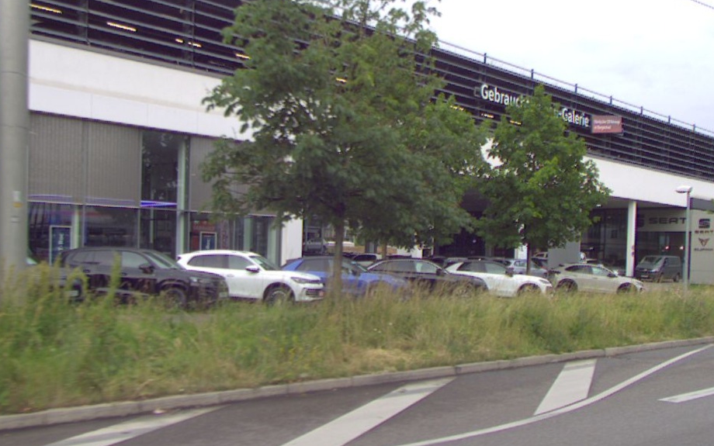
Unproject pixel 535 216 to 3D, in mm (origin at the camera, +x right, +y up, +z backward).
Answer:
(7534, 255, -33908)

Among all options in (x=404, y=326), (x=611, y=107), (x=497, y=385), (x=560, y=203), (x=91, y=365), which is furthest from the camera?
(x=611, y=107)

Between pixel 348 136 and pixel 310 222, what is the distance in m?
1.79

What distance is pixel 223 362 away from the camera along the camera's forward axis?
31.9ft

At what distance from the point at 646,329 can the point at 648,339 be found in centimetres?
91

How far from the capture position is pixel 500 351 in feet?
44.2

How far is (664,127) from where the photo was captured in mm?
66399

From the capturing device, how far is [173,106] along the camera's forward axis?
29724 mm

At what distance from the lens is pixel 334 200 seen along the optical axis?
12.9 m

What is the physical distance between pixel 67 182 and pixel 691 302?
20.2 m

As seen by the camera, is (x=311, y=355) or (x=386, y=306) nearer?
(x=311, y=355)

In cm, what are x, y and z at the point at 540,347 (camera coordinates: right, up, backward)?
(331, -219, -1431)

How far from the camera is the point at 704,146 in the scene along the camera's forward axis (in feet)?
245

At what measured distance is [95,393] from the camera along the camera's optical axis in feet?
25.9

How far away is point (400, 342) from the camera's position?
42.4 feet

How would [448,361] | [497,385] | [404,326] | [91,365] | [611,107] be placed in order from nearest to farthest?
[91,365], [497,385], [448,361], [404,326], [611,107]

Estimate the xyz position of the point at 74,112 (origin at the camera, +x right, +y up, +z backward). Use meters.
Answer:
(-10.00, 3.76, -26.59)

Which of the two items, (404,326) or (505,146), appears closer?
(404,326)

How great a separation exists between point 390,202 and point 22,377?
7.30 meters

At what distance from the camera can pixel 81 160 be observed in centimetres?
2728

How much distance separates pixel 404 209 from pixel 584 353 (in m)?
4.73

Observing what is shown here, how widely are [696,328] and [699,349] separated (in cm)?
264

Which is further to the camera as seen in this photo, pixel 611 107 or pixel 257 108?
pixel 611 107
